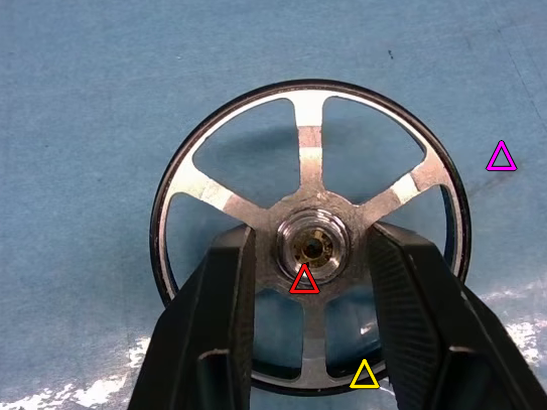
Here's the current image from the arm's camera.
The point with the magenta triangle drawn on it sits 14.3cm from the camera.
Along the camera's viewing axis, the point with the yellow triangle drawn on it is 11.1cm out.
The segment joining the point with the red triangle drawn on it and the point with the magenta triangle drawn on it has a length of 9.3cm.
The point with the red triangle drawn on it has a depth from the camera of 10.4cm.
